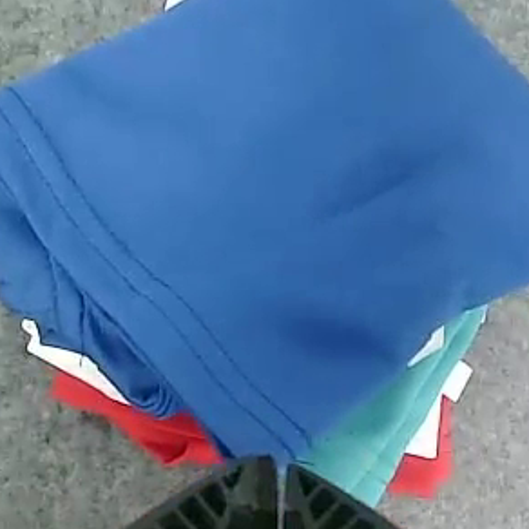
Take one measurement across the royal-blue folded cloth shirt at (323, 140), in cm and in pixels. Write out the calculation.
True size ~ 17.1 cm
Edges: (48, 341), (477, 29)
Apparent size = sqrt((477 - 48)**2 + (341 - 29)**2) = 530 px
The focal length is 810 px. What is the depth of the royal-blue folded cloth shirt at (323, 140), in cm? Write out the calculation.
Depth = focal length * true size / apparent size = 810 * 17.1 / 530 = 26.1 cm
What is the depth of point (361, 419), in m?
0.255
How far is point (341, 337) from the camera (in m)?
0.233
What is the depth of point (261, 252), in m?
0.239
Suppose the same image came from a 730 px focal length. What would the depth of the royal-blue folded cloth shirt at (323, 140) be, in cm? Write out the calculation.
Depth = focal length * true size / apparent size = 730 * 17.1 / 530 = 23.6 cm
